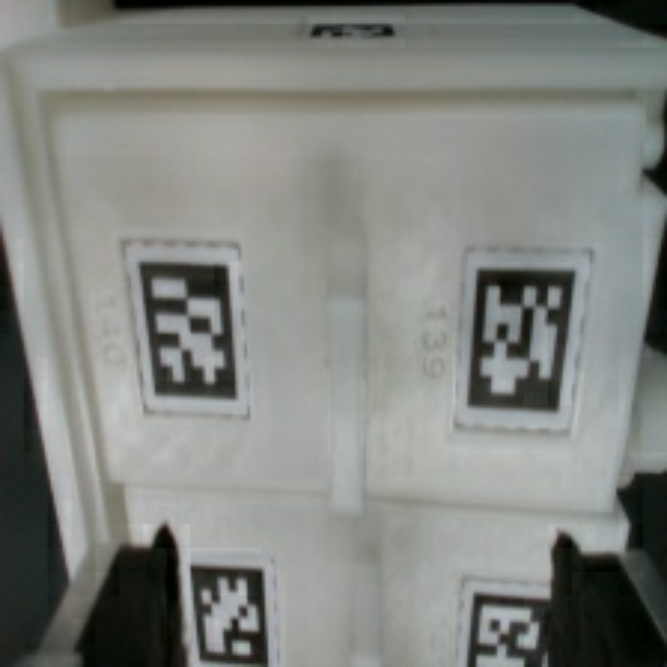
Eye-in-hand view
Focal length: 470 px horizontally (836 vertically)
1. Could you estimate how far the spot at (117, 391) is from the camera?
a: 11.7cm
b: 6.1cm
a
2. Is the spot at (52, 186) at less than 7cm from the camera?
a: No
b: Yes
a
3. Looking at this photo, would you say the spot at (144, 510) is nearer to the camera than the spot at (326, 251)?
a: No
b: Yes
a
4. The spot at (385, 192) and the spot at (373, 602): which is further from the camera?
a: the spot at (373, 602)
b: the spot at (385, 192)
a
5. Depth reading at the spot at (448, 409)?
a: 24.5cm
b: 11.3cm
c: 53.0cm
b
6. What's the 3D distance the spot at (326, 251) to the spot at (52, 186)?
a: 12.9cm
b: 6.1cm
b
